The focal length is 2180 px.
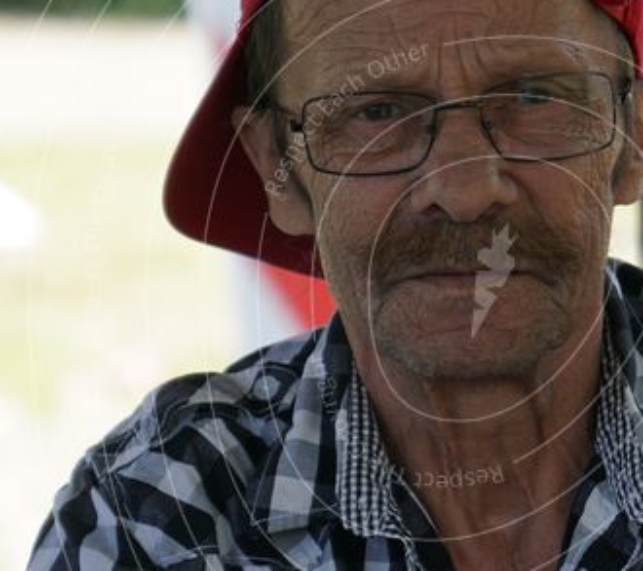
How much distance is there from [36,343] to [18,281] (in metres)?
0.88

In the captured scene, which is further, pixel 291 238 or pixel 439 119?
pixel 291 238

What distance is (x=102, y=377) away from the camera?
587 centimetres

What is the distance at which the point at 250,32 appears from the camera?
6.25ft

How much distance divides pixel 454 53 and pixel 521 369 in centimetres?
26

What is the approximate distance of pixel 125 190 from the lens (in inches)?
314

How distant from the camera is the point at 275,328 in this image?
3.21 meters

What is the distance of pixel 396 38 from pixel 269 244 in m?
0.40

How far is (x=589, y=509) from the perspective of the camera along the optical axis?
5.95ft

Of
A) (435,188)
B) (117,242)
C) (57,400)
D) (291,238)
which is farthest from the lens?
(117,242)

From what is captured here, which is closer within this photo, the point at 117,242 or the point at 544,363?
the point at 544,363

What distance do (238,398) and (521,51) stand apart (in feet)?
1.42

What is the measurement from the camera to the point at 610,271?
77.6 inches

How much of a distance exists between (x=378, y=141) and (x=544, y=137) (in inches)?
5.3

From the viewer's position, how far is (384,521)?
1.85 metres

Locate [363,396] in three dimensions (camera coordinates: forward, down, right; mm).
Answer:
(1924, 98, 37)

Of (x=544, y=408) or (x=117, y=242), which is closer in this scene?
(x=544, y=408)

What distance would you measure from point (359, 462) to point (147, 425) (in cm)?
19

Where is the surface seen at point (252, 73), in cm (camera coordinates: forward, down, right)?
(192, -19, -6)

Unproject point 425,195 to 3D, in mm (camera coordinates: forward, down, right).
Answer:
(1737, -71, 83)

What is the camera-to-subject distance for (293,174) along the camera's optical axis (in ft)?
6.20

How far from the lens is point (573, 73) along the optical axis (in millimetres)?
1789

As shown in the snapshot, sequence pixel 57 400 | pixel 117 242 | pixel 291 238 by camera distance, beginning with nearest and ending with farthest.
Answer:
pixel 291 238 → pixel 57 400 → pixel 117 242
